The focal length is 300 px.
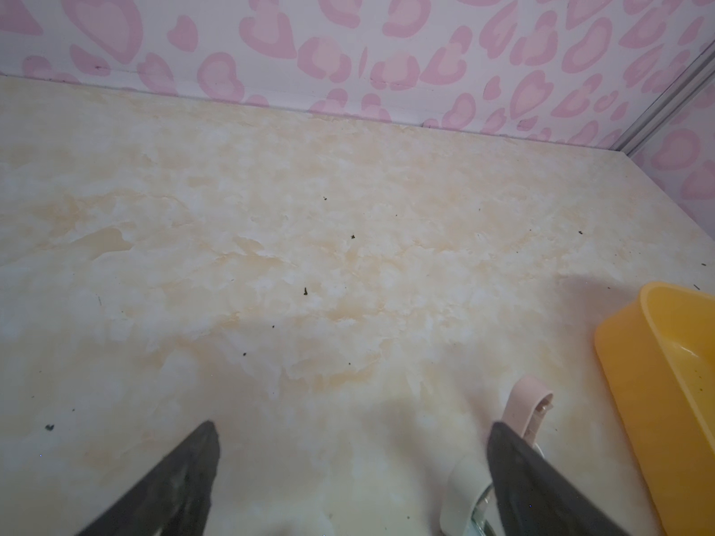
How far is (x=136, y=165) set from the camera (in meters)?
0.295

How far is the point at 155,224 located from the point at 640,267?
1.911 feet

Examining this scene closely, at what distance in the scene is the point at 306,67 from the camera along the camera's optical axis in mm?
413

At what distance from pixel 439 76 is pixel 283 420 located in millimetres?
487

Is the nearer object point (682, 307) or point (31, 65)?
point (682, 307)

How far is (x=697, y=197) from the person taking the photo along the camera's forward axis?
56.4 centimetres

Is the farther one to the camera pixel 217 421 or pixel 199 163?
pixel 199 163

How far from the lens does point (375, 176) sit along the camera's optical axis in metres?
0.380

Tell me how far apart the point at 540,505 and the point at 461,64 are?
52.8 centimetres

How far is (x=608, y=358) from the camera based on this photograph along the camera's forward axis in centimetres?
28.8

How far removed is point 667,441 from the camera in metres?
0.230

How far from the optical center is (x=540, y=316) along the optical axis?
1.043ft

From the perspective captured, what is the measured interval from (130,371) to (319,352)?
0.129 meters

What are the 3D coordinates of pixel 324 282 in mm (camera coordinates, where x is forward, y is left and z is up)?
(274, 31, -13)

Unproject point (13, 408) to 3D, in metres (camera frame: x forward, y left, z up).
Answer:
(0.172, 0.204, -0.078)

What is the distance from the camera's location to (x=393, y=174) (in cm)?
39.1

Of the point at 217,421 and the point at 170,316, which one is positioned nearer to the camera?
the point at 217,421

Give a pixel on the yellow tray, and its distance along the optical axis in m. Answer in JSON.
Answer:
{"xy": [676, 372], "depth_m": 0.229}
